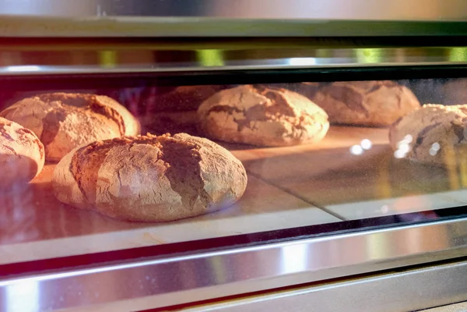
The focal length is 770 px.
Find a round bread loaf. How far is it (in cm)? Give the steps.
Location: (150, 177)
Edge pixels: (52, 179), (245, 177)
Apparent span = √((245 − 52)² + (179 − 177)²) = 193 px
Physical span ≈ 24.0 cm
Depth = focal length × physical span ÷ apparent span = 770 × 24.0 ÷ 193 = 95.8 cm
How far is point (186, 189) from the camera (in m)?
0.944
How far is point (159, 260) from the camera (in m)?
0.803
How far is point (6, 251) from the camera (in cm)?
81.5
